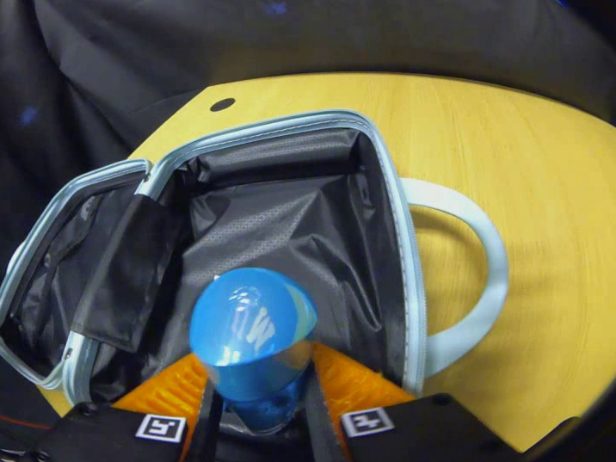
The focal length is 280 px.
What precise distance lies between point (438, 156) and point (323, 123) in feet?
0.530

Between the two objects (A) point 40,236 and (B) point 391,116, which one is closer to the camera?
(A) point 40,236

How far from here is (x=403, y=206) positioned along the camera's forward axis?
6.71 inches

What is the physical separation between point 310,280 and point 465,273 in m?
0.142

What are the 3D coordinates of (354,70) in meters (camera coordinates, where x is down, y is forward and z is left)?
(-0.359, 0.466, -0.110)

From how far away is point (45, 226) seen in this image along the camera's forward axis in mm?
250

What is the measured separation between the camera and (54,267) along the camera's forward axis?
0.221 metres

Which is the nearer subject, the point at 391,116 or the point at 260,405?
the point at 260,405

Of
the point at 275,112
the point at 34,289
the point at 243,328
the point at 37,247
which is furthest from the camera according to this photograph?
the point at 275,112

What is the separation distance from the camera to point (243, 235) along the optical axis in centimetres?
26.8

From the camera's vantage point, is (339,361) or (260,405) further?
(339,361)

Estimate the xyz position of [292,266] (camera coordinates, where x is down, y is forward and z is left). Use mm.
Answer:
(35, 240, 13)

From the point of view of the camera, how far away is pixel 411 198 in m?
0.222

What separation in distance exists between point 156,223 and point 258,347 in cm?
21.0

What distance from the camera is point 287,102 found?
453 millimetres

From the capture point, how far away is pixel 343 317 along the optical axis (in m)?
0.202

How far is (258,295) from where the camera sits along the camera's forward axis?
90mm

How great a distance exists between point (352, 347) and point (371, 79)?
1.653 ft

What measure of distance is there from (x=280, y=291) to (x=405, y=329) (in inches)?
3.05

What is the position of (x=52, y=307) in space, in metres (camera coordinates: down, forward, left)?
(0.098, 0.191, 0.268)

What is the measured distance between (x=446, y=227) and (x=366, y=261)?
0.104 metres

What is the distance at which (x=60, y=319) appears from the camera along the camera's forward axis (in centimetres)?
18.1

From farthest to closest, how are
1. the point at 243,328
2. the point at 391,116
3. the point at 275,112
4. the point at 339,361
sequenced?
1. the point at 275,112
2. the point at 391,116
3. the point at 339,361
4. the point at 243,328
